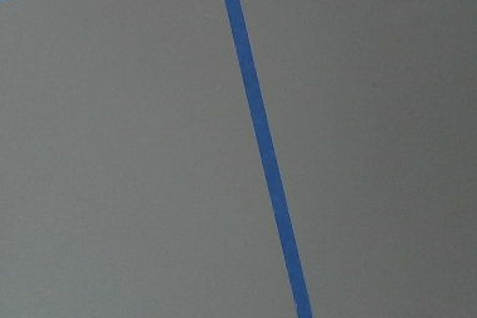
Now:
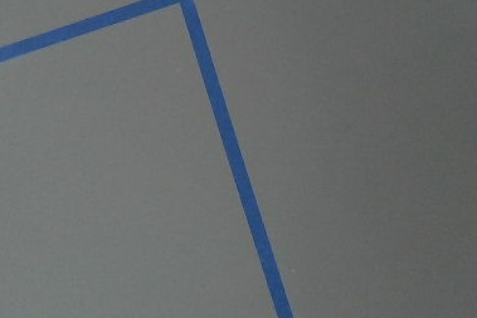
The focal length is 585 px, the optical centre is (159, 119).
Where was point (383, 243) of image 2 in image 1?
[396, 203]
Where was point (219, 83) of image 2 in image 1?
[246, 32]
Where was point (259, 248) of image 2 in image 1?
[273, 200]
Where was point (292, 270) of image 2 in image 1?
[304, 225]
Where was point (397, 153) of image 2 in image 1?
[418, 116]
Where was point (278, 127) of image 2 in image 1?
[302, 81]
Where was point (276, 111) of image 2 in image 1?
[300, 64]
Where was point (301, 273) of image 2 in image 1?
[312, 228]
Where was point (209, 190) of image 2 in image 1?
[227, 139]
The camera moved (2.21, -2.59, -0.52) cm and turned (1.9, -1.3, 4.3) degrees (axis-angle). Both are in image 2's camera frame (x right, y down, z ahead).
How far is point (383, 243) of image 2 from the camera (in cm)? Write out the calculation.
In image 1: (396, 203)
Lens distortion: small
Corrected for the turn = (396, 203) rotated by (-1.9, 1.3, -4.3) degrees = (419, 205)
Parallax in y = 205 - 243 = -38 px
Pixels from centre = 205 - 119 = 86 px
Depth = (focal length · move down - pixels from centre · move ahead) / parallax = (585 · (-2.59) - 86 · (-0.52)) / (-38) = (-1515.15 - (-44.72)) / (-38) = -1470.43 / (-38) = 38.7 cm
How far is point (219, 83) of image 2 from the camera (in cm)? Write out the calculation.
In image 1: (246, 32)
Lens distortion: small
Corrected for the turn = (246, 32) rotated by (-1.9, 1.3, -4.3) degrees = (253, 45)
Parallax in y = 45 - 83 = -38 px
Pixels from centre = 45 - 119 = -74 px
Depth = (focal length · move down - pixels from centre · move ahead) / parallax = (585 · (-2.59) - (-74) · (-0.52)) / (-38) = (-1515.15 - 38.48) / (-38) = -1553.63 / (-38) = 40.9 cm
